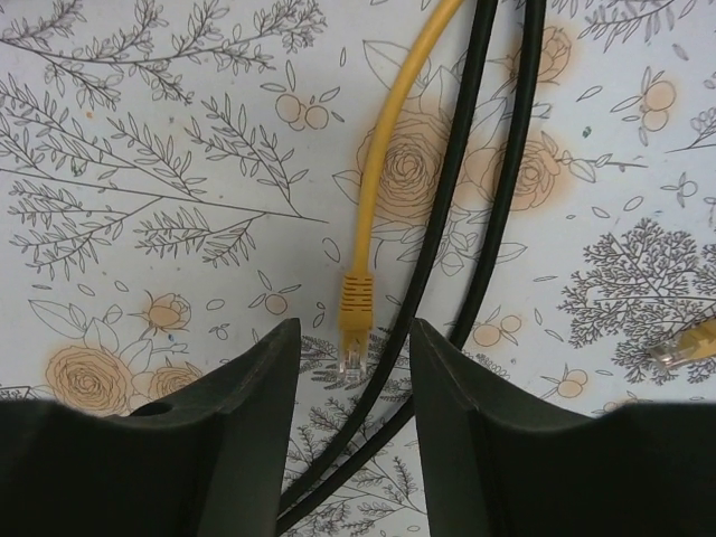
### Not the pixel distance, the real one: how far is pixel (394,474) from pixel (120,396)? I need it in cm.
About 13.5 cm.

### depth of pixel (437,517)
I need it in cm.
About 9.3 cm.

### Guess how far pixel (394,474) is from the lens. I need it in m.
About 0.214 m.

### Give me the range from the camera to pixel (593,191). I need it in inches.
About 6.4 in.

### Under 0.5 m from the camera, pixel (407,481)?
Yep.

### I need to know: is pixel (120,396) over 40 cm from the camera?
Nope.

